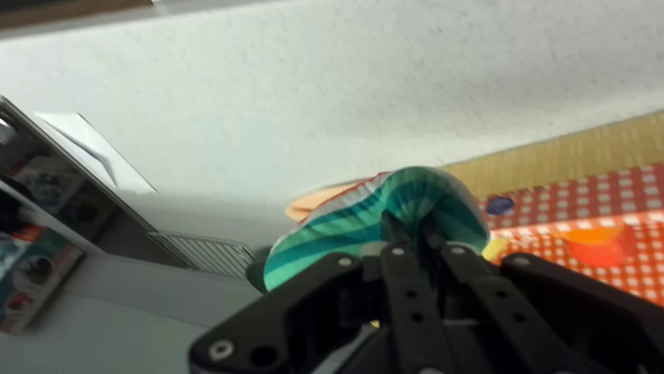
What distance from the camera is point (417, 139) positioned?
1.101 ft

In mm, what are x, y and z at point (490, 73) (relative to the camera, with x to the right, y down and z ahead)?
(110, -80, 265)

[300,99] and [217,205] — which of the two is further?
[217,205]

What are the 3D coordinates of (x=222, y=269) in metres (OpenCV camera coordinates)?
(-0.229, 0.170, 0.789)

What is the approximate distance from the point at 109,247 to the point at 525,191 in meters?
0.982

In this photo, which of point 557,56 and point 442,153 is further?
point 442,153

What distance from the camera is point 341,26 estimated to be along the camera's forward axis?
268 millimetres

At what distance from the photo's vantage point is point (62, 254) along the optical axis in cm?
96.6

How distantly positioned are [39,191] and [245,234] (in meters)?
0.738

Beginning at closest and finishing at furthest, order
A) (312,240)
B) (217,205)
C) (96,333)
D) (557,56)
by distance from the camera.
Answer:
1. (312,240)
2. (557,56)
3. (217,205)
4. (96,333)

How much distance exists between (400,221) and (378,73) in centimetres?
16.9

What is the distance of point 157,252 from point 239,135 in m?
0.552

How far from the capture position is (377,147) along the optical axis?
0.359 metres

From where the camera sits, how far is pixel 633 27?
8.58 inches

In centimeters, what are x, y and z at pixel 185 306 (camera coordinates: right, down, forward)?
(-33.2, 26.8, 85.8)

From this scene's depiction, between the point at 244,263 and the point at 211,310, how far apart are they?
0.196m

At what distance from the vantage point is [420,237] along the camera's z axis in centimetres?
14.9

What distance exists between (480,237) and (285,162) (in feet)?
0.947

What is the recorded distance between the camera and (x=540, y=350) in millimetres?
76

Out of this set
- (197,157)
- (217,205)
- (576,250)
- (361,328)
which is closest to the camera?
(361,328)

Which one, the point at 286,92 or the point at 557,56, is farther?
the point at 286,92

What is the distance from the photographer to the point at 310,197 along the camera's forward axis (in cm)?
45.8

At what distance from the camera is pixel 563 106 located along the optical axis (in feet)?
0.884
